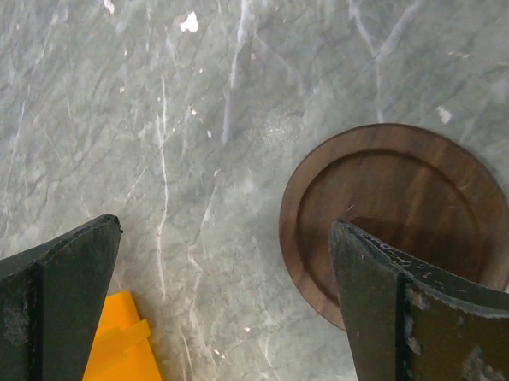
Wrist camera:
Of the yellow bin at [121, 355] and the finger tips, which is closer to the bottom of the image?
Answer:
the yellow bin at [121, 355]
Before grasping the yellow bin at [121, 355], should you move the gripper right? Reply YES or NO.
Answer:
NO
